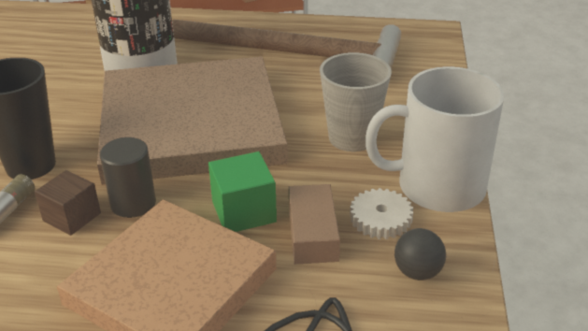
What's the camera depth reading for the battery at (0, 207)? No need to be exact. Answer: Approximately 66cm.
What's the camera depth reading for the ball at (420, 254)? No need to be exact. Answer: Approximately 58cm.
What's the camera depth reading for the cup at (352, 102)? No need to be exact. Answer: Approximately 70cm.
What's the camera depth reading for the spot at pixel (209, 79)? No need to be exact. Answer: Approximately 82cm.
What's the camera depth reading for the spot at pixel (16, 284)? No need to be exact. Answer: Approximately 61cm.
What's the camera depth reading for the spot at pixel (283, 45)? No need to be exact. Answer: Approximately 91cm.
